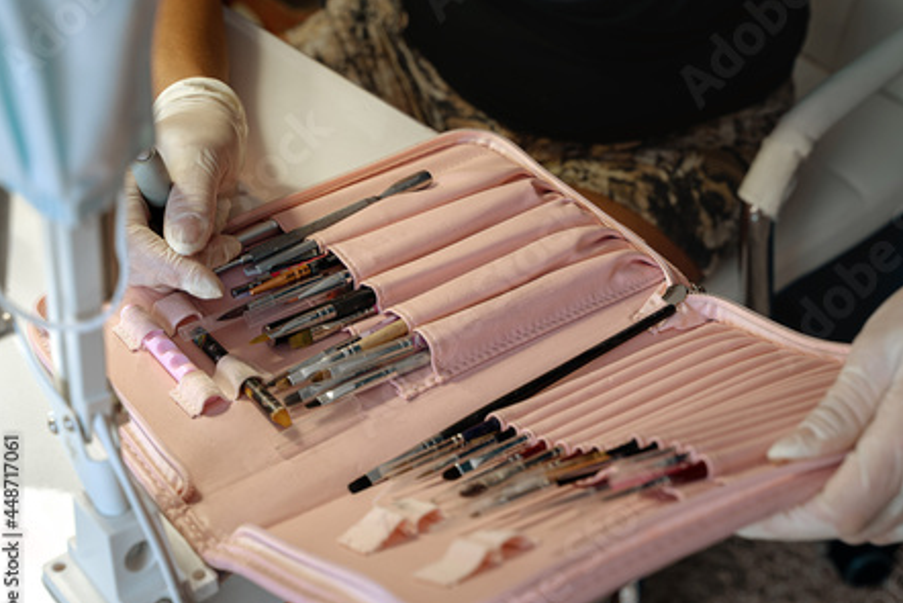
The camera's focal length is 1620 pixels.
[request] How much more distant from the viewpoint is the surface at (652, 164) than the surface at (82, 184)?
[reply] ~49.8 cm
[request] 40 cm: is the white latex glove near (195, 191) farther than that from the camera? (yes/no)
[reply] yes
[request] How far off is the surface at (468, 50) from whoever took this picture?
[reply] ~115.7 cm
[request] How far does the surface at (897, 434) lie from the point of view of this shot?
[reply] ~75.8 cm
